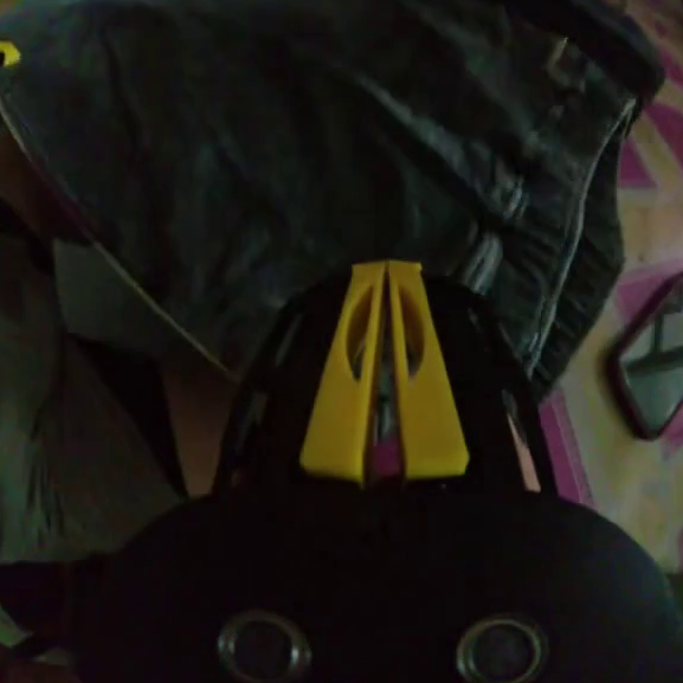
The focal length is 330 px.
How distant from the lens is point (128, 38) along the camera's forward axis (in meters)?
0.30

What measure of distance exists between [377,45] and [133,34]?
14.10 inches

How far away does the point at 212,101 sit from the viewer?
28.2 centimetres

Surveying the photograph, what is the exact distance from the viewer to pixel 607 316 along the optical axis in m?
0.29

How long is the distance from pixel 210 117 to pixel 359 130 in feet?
0.52

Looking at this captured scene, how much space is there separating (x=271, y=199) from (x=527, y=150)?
254 mm

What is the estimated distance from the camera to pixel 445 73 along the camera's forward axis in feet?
0.95

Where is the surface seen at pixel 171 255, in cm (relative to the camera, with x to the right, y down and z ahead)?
(-15.6, -7.0, 28.3)

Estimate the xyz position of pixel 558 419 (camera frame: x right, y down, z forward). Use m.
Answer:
(0.198, 0.083, 0.278)

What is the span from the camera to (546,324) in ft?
0.77

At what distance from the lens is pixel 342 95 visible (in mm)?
278

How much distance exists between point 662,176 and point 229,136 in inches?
24.16

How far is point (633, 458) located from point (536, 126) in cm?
38.6

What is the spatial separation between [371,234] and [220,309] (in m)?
0.14

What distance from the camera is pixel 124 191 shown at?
0.932 feet

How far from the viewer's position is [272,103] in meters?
0.28

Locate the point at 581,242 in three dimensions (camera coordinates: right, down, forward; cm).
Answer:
(21.9, -8.2, 24.9)

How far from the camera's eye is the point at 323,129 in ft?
0.89
